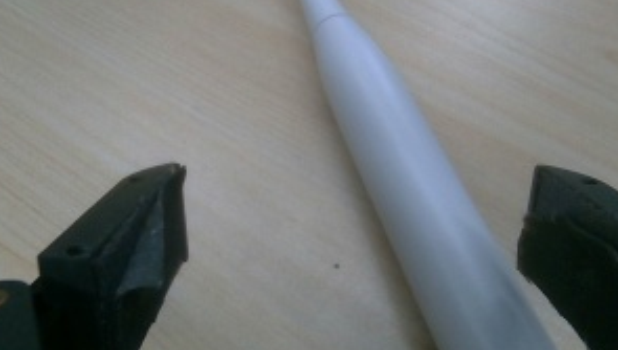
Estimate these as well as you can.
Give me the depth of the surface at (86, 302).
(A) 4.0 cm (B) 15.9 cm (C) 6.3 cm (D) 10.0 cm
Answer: (C)
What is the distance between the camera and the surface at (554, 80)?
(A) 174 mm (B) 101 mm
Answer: (A)
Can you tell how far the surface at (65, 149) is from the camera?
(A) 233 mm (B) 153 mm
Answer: (B)
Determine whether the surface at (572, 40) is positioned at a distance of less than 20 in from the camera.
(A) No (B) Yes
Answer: (B)
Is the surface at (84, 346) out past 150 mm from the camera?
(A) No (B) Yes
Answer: (A)
